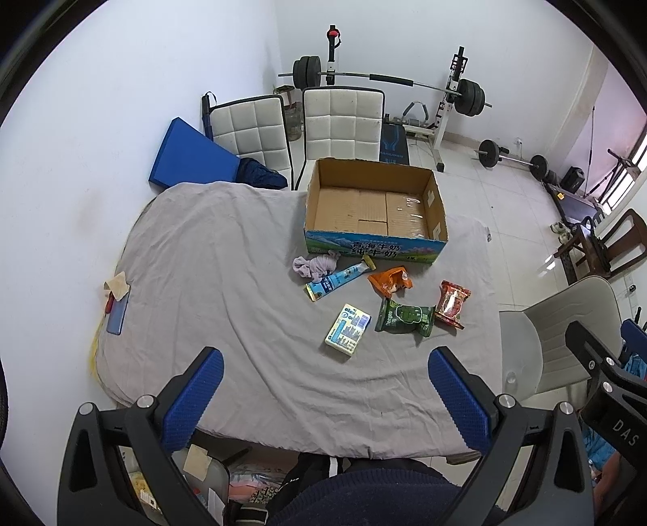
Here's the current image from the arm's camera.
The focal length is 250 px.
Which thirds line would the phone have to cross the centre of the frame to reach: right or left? right
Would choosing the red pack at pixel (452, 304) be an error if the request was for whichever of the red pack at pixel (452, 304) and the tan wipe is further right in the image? no
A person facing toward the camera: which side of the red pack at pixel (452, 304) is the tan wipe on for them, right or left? right
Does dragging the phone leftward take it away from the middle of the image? yes
